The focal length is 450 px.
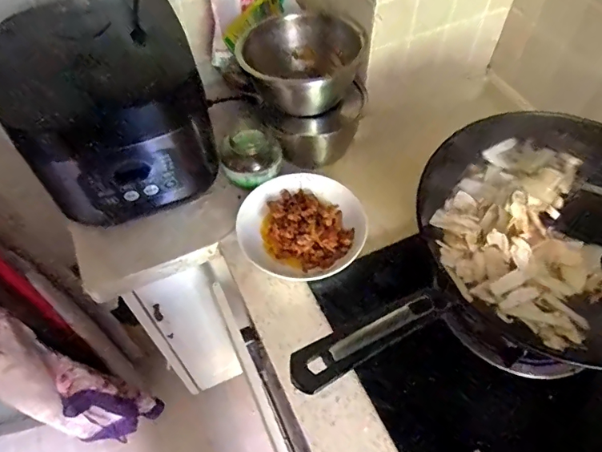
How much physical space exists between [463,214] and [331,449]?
33.6 centimetres

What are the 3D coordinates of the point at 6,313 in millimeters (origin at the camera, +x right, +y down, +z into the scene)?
(-483, 143, 743)

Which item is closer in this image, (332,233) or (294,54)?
(332,233)

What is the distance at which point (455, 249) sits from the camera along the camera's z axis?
22.57 inches

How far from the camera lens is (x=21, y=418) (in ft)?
4.273

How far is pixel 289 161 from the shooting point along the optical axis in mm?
754

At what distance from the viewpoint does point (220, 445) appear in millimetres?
1171

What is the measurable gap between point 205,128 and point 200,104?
0.035 m

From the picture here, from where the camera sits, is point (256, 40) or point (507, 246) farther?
point (256, 40)

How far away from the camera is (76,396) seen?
0.965 m

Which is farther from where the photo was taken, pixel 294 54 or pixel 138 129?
pixel 294 54

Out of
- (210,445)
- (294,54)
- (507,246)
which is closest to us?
(507,246)

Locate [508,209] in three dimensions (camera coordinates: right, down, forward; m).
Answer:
(0.263, -0.021, 0.574)

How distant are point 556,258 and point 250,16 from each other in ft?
2.170

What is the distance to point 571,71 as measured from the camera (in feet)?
2.406

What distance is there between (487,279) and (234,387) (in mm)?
868

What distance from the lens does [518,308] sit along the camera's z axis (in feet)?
1.793

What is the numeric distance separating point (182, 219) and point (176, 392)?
0.714m

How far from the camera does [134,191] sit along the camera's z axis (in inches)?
25.02

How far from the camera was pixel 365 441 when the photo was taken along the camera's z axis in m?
0.537

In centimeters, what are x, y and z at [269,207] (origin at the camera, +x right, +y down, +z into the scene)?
(-5.0, -2.8, 71.4)

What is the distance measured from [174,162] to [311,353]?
1.178 ft

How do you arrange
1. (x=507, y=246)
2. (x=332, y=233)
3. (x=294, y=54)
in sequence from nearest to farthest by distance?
(x=507, y=246) < (x=332, y=233) < (x=294, y=54)
